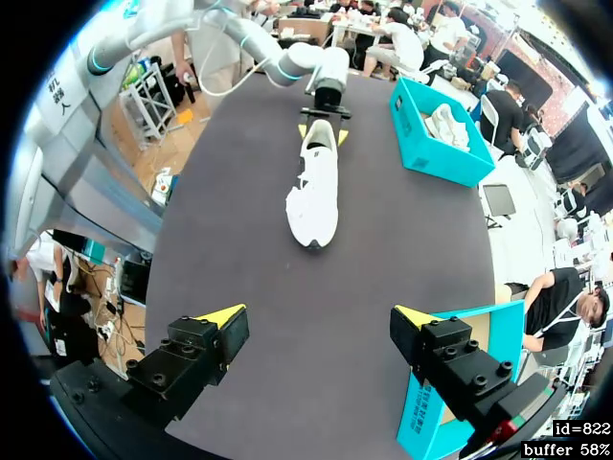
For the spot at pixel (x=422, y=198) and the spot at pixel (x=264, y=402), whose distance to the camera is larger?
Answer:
I'd go with the spot at pixel (x=422, y=198).
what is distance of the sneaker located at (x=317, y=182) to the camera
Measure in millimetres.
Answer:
I'd say 389 millimeters.
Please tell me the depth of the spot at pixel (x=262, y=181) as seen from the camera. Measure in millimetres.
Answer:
Looks like 471 millimeters.
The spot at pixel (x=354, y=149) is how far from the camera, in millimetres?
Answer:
It's roughly 537 millimeters from the lens.
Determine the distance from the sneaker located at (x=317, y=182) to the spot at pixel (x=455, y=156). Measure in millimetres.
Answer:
Best guess: 409 millimeters.
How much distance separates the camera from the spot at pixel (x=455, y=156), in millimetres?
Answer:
Maybe 446 millimeters.
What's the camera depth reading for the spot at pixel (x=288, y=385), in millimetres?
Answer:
About 329 millimeters.
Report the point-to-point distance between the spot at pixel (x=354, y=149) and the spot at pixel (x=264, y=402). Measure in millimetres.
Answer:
Roughly 676 millimeters in a straight line.
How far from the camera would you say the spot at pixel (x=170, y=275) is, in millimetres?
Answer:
It's 369 millimeters away.
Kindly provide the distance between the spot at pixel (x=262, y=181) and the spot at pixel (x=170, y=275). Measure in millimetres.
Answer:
It comes to 323 millimeters.
